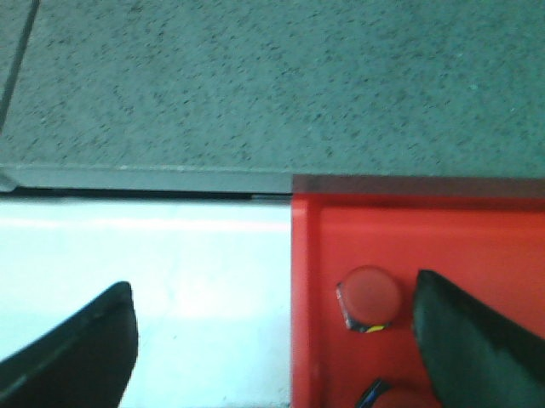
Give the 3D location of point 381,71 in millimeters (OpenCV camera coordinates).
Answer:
(80, -88, 302)

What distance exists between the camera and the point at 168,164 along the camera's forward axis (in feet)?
0.95

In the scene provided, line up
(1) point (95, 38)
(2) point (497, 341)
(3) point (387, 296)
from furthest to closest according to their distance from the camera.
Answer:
(1) point (95, 38) → (3) point (387, 296) → (2) point (497, 341)

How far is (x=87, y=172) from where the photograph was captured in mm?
299

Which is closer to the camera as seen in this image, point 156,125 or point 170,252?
point 156,125

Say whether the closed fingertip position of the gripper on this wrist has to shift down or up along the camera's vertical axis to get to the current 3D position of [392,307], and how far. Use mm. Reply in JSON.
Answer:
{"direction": "down", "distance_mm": 39}

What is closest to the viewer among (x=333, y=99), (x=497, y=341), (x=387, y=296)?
(x=497, y=341)

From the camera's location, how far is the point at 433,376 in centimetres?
10.3

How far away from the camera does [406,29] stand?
314mm

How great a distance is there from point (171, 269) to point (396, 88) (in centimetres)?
23.1

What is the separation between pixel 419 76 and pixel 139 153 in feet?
0.67

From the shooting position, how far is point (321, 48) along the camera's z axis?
12.35 inches

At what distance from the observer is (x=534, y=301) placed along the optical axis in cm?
33.0

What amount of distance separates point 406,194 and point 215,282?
0.556 feet

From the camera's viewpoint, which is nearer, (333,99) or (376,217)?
(333,99)

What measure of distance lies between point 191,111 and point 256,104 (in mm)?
48

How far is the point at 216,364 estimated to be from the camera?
33.1 cm

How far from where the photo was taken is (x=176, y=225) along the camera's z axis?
0.37 meters

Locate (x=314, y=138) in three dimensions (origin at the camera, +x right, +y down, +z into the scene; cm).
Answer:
(3.1, -3.9, 28.8)

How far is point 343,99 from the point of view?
0.974 ft

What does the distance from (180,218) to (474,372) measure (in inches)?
12.39

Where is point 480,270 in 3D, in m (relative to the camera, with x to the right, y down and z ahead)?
(0.169, 0.062, 0.340)

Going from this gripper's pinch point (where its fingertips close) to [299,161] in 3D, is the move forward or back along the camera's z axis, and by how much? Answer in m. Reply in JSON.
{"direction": "forward", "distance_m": 0.166}

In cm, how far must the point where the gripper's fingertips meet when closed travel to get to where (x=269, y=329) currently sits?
23.4

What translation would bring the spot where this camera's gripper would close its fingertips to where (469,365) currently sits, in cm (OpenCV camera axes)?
(3.8, 0.3, -2.9)

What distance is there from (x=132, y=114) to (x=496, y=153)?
0.25 metres
